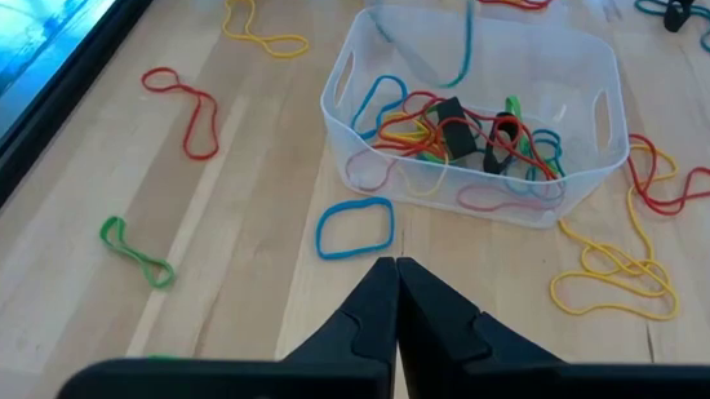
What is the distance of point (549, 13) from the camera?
1.549 feet

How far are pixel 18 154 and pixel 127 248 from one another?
13.8 centimetres

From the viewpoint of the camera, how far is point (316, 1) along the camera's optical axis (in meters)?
0.489

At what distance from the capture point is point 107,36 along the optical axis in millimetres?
432

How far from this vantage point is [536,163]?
33.1 cm

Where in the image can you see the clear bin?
(598, 93)

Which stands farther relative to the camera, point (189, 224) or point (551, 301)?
point (189, 224)

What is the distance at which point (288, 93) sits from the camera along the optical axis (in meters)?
0.398

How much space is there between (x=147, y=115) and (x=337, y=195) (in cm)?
19.8

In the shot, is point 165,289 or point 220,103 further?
point 220,103

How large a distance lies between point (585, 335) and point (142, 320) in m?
0.289

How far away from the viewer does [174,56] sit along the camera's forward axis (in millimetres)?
433

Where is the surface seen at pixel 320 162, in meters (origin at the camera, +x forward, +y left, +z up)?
(0.350, 0.028, 0.031)

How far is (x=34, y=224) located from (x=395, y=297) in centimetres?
34.5

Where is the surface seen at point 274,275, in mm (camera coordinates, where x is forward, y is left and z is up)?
(291, 56, -53)

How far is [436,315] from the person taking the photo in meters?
0.074

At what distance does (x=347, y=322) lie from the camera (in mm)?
70

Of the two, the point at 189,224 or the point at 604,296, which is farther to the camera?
the point at 189,224
